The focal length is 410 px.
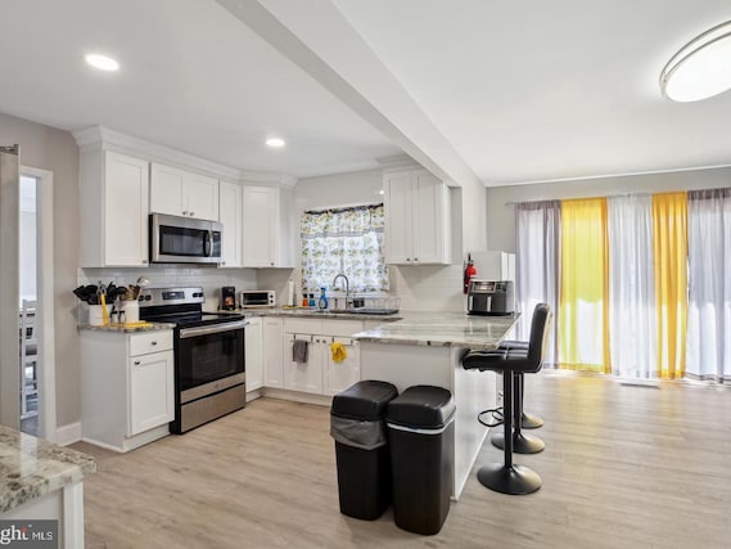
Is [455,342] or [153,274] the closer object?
[455,342]

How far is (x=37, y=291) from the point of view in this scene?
10.5ft

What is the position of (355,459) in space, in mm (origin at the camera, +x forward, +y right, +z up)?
(2154, -51, -973)

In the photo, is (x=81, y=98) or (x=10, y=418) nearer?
(x=10, y=418)

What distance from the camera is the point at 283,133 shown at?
11.0ft

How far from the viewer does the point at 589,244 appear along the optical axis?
4790 mm

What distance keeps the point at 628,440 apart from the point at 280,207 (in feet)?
13.2

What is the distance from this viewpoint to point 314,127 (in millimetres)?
3238

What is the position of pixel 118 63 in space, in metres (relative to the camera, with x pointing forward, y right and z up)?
(2.29, -1.34, 1.15)

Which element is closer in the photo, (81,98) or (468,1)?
(468,1)

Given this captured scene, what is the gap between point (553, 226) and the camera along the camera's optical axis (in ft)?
16.1

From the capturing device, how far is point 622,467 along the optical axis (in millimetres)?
2643

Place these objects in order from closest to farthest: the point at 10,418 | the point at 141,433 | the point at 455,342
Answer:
the point at 10,418
the point at 455,342
the point at 141,433

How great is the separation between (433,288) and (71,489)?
12.4ft

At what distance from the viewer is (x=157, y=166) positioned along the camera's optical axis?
3.66 meters

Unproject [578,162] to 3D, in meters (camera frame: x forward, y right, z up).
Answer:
(4.22, 2.24, 1.17)

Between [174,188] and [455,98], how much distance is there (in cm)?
264

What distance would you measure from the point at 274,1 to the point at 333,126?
1.85 metres

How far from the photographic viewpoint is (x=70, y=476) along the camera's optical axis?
2.63 feet

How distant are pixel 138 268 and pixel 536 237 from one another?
4.40m

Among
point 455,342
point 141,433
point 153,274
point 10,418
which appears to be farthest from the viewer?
point 153,274

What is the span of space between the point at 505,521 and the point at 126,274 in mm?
3517

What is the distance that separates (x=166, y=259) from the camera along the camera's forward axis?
12.0ft
